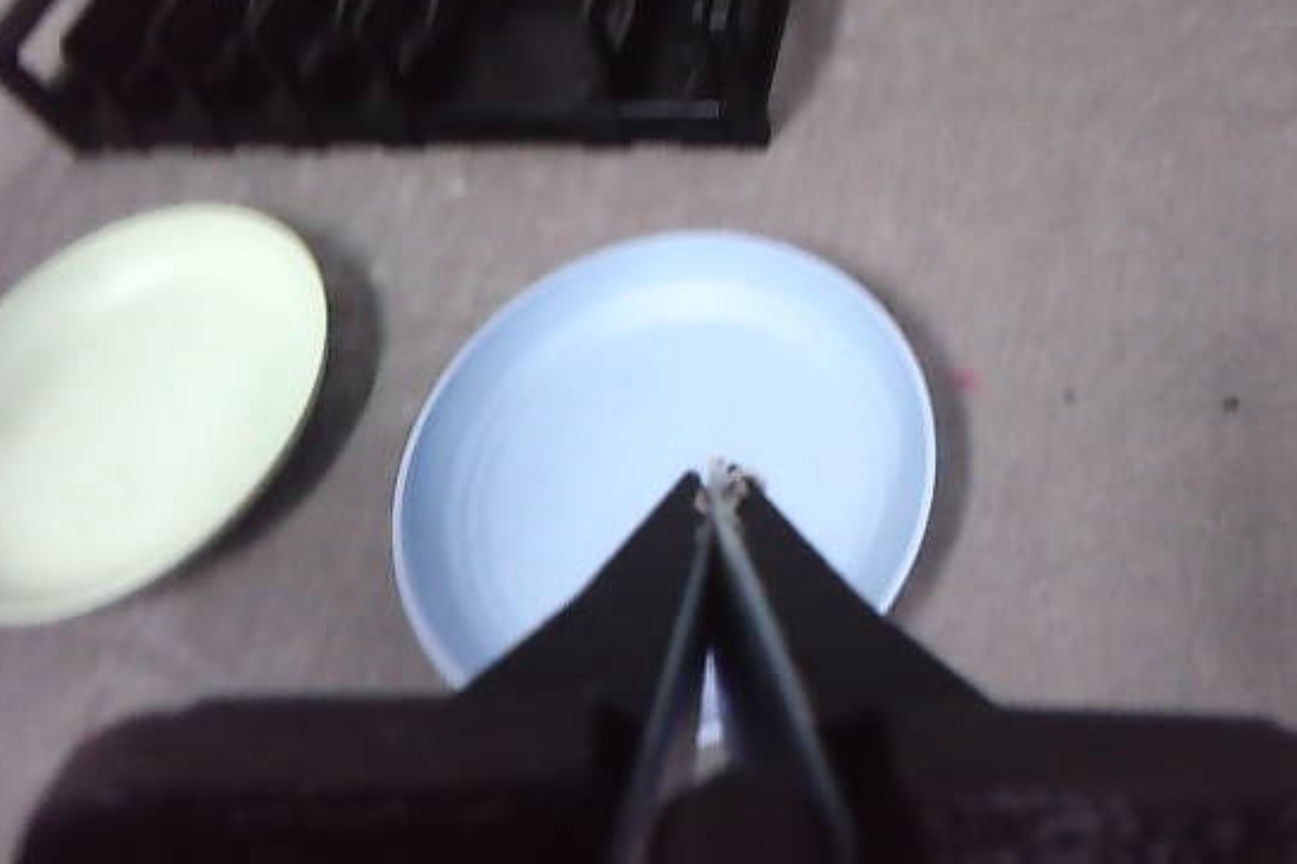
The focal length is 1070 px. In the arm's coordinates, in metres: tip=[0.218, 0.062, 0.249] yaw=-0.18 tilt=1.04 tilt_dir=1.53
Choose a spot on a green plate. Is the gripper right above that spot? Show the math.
Green plate: pixel (122, 403)
Spot straight below the gripper: (893, 854)
Gap right in the image: about -0.329 m
Gap up in the image: about 0.191 m
Image right, in the arm's axes = (cos(yaw), sin(yaw)) = (cos(-0.18), sin(-0.18)) = (0.984, -0.179)
Image up, in the arm's axes = (-sin(yaw), cos(yaw)) = (0.179, 0.984)
Move = gap right * image right + gap up * image up = -0.329 * (0.984, -0.179) + 0.191 * (0.179, 0.984) = (-0.290, 0.247) m
Goal = tip + move = (0.218, 0.062) + (-0.290, 0.247) = (-0.072, 0.309) m
Distance to move = sqrt((-0.290)^2 + 0.247^2) = 0.381 m
Lined up (within 0.02 m)? 0.381 >= 0.02, so no
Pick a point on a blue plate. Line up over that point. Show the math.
Blue plate: pixel (660, 412)
Spot straight below the gripper: (893, 854)
Gap right in the image: about -0.076 m
Gap up in the image: about 0.157 m
Image right, in the arm's axes = (cos(yaw), sin(yaw)) = (cos(-0.18), sin(-0.18)) = (0.984, -0.179)
Image up, in the arm's axes = (-sin(yaw), cos(yaw)) = (0.179, 0.984)
Move = gap right * image right + gap up * image up = -0.076 * (0.984, -0.179) + 0.157 * (0.179, 0.984) = (-0.047, 0.168) m
Goal = tip + move = (0.218, 0.062) + (-0.047, 0.168) = (0.171, 0.230) m
Distance to move = sqrt((-0.047)^2 + 0.168^2) = 0.174 m
Lined up already (within 0.02 m)? 0.174 >= 0.02, so no
